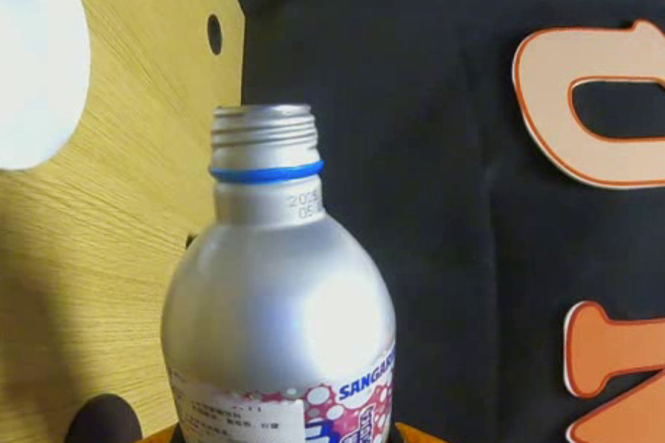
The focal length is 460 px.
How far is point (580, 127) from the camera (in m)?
0.428
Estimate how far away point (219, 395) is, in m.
0.097
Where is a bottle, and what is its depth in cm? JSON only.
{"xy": [276, 304], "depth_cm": 9.5}
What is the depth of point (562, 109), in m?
0.435
